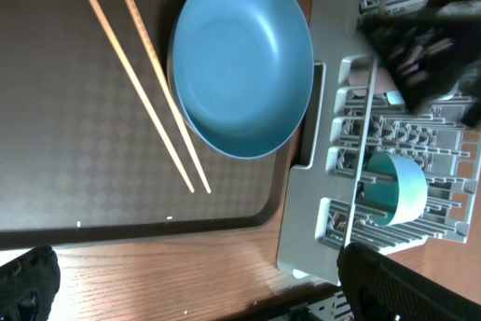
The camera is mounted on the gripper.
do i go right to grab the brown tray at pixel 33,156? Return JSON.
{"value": false}
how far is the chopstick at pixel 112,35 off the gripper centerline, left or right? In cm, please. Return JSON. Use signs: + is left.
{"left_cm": 8.0}
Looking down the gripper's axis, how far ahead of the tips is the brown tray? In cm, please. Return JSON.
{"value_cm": 16.7}
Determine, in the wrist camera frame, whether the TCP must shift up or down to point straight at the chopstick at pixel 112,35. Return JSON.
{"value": "up"}
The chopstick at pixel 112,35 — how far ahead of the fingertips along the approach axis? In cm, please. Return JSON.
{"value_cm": 23.8}
